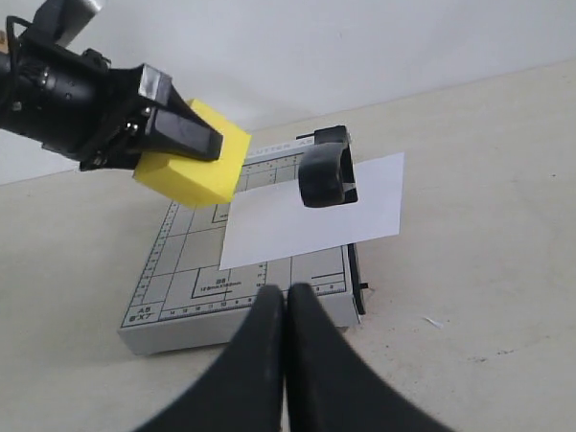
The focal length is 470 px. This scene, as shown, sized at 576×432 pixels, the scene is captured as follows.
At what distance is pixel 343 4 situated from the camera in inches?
21.29

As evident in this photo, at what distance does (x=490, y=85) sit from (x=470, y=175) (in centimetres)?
19.4

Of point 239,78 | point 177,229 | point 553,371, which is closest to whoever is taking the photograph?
point 553,371

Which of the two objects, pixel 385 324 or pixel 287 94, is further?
pixel 287 94

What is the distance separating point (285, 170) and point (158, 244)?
142 millimetres

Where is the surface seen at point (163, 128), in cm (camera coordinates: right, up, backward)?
(-8.0, 5.6, -30.1)

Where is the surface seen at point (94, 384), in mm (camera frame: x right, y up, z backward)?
(-151, -131, -379)

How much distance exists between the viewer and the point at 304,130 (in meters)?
0.620

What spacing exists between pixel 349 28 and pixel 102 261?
1.279 feet

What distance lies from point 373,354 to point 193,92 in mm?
434

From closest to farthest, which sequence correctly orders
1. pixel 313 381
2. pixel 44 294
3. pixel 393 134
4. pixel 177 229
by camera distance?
pixel 313 381
pixel 177 229
pixel 44 294
pixel 393 134

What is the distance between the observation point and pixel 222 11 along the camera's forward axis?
0.552m

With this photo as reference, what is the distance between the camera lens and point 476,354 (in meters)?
0.311

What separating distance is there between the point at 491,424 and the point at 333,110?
445 millimetres

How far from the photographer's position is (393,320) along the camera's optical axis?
1.146ft

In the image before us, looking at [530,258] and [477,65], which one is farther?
[477,65]

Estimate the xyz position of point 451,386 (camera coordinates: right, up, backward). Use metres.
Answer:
(0.101, -0.105, -0.299)

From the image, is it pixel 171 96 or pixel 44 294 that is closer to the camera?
pixel 171 96

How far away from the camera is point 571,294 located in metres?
0.326

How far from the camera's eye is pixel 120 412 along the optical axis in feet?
1.156

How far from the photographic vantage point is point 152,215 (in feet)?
1.840

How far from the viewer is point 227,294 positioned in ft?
1.181

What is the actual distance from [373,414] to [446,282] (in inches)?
12.47
